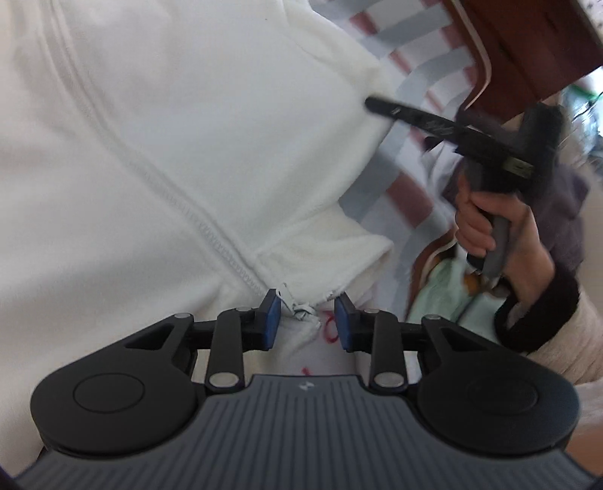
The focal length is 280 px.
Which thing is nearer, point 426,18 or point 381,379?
point 381,379

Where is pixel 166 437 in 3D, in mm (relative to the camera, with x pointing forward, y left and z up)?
(39, 28, -42)

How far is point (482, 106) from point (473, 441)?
790 mm

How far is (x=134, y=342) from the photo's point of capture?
0.243 ft

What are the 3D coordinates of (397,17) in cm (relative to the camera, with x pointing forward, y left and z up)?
(45.1, -19.8, 46.3)

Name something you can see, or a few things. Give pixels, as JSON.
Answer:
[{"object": "white fleece garment", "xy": [170, 151]}]

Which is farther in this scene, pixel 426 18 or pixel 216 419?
pixel 426 18

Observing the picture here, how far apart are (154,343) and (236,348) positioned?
0.032 meters

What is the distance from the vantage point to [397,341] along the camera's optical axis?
0.079 m

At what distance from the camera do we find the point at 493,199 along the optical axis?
20.1cm

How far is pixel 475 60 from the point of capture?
0.464m

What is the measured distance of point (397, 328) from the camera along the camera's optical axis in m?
0.086

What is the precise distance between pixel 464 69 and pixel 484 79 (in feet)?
0.185

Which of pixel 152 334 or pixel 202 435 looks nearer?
pixel 202 435

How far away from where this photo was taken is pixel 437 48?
1.572ft

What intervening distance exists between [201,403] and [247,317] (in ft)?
0.161

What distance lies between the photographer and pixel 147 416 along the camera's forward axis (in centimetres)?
4.3

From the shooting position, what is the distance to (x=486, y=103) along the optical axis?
56.5 centimetres
